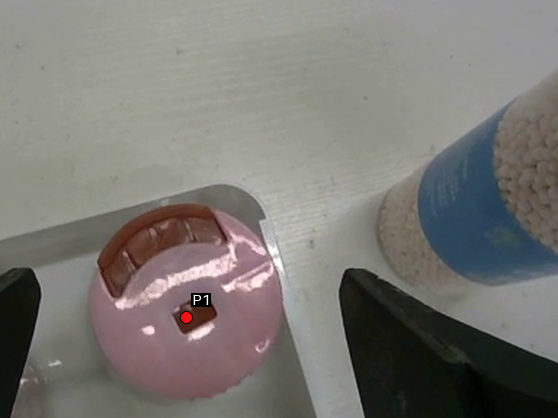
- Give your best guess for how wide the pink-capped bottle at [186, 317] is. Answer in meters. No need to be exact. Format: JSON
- {"value_m": 0.05}
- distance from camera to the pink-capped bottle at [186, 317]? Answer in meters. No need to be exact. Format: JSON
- {"value_m": 0.13}
